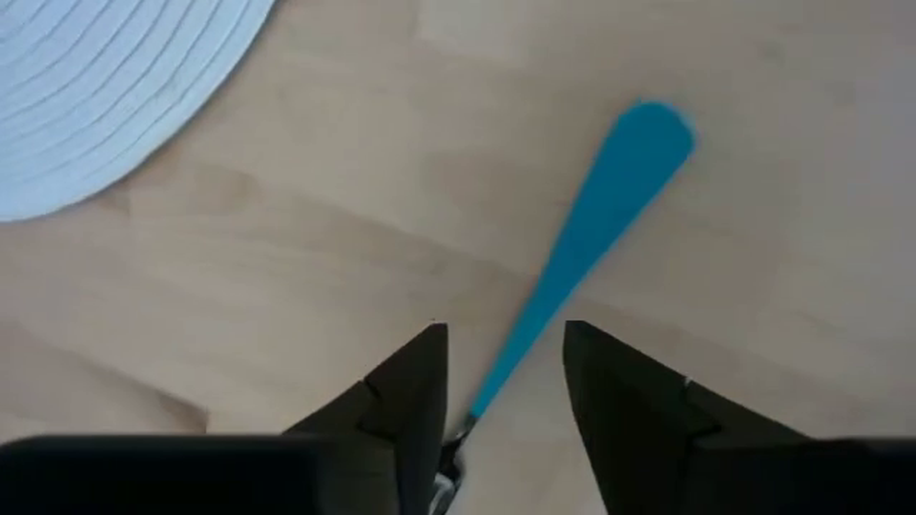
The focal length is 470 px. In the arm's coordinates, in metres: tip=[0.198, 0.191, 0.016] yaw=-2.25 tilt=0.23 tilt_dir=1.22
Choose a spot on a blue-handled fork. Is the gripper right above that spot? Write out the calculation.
Blue-handled fork: pixel (581, 258)
Spot straight below the gripper: (515, 292)
Offset right in the image ≈ 0.016 m
Offset up in the image ≈ 0.012 m
Image right, in the arm's axes = (cos(yaw), sin(yaw)) = (cos(-2.25), sin(-2.25)) = (-0.628, -0.778)
Image up, in the arm's axes = (-sin(yaw), cos(yaw)) = (0.778, -0.628)
Move = offset right × image right + offset up × image up = 0.016 × (-0.628, -0.778) + 0.012 × (0.778, -0.628) = (-0.001, -0.020) m
Target = tip + move = (0.198, 0.191) + (-0.001, -0.020) = (0.197, 0.171) m
Length of the move = √((-0.001)² + (-0.020)²) = 0.02002 m
Lined up (within 0.02 m)? 0.02002 ≥ 0.02, so no
